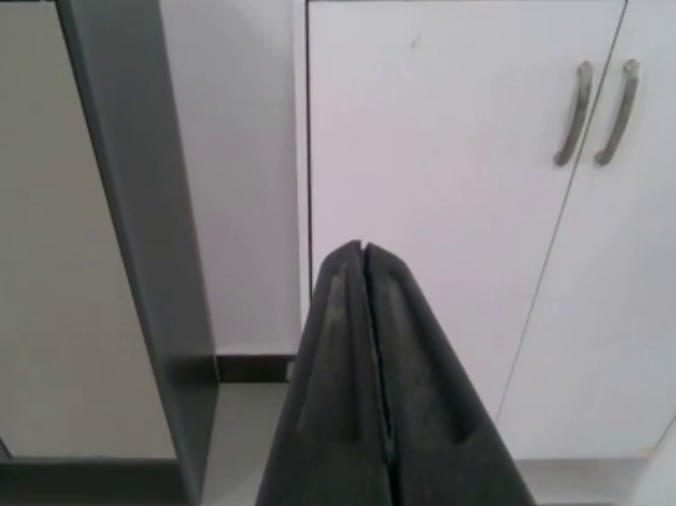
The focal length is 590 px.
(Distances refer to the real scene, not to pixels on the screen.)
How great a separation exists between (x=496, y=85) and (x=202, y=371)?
0.649 meters

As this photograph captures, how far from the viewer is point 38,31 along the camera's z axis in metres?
0.454

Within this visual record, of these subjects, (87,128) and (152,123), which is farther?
(152,123)

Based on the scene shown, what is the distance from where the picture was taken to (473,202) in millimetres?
571

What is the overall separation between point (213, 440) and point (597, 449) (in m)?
0.608

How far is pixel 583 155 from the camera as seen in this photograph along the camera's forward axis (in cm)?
54.5

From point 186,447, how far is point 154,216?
0.349 meters

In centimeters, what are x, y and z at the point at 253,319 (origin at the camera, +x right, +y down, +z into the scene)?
(-15.0, 11.7, 102.8)

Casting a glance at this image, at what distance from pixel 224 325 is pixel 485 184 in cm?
61.2

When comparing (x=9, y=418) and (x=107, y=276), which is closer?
(x=107, y=276)

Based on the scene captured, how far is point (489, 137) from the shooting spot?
530 millimetres

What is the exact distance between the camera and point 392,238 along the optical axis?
589mm

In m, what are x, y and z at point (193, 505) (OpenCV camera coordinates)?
(-0.228, 0.395, 0.901)

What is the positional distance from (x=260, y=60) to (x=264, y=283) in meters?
0.365

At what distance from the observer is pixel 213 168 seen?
84.6 centimetres

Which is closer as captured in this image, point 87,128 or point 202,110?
point 87,128

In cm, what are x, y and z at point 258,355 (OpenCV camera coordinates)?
(-14.8, 18.9, 107.9)

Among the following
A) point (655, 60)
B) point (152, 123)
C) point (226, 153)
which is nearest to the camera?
point (655, 60)

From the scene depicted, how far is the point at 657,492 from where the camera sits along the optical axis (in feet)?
3.159

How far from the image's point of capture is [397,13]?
46.1 cm

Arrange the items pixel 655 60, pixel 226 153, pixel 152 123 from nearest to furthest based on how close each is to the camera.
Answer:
pixel 655 60
pixel 152 123
pixel 226 153

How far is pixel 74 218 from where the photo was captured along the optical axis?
21.94 inches

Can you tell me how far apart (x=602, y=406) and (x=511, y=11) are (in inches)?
21.08
